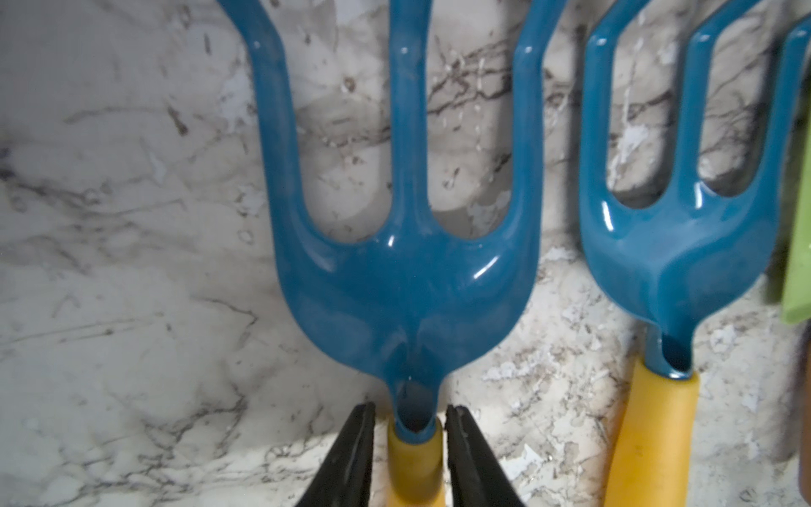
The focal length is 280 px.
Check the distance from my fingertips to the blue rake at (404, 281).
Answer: 4.8 centimetres
